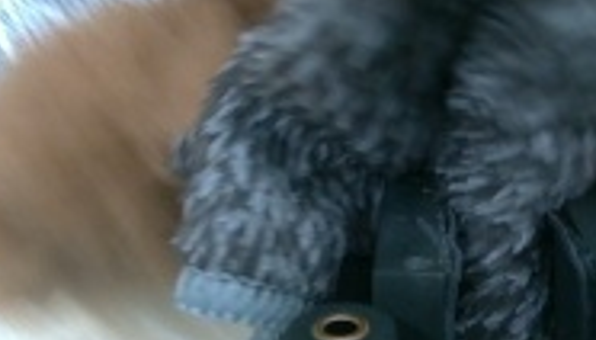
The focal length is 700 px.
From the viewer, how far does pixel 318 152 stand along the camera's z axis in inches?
3.72

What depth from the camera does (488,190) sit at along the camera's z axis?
87 mm

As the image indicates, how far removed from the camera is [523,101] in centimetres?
8.4

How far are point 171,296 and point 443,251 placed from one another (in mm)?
72

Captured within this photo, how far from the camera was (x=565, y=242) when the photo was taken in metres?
0.080

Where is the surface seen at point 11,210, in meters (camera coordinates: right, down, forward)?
(-0.041, 0.006, 0.112)

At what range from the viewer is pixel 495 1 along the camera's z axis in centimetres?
8.5

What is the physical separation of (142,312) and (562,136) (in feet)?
0.295

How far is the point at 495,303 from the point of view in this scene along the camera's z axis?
0.085 m

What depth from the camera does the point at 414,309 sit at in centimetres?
7.6

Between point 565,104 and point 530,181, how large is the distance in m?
0.011

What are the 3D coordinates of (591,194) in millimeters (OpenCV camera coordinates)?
(39, 3, 88)

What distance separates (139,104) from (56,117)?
12mm

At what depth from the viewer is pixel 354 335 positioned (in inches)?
2.85

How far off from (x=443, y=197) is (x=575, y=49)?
0.082 feet

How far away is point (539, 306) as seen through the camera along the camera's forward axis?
85 mm

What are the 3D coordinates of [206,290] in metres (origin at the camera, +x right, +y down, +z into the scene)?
(-0.011, 0.016, 0.095)

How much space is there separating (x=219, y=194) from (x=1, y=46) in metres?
0.063
